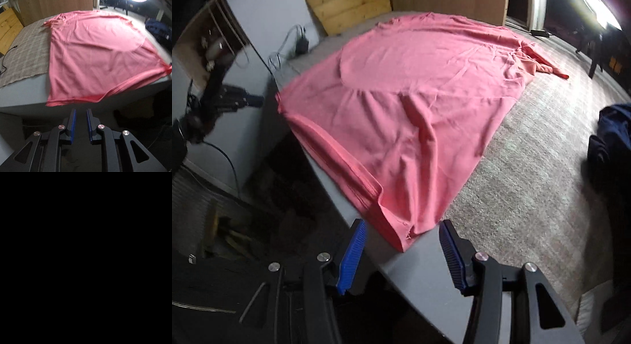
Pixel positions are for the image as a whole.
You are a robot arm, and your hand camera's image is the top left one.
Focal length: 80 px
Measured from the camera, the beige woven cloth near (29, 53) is 23 centimeters away.
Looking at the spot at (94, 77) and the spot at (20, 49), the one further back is the spot at (20, 49).
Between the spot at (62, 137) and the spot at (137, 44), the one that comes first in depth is the spot at (62, 137).
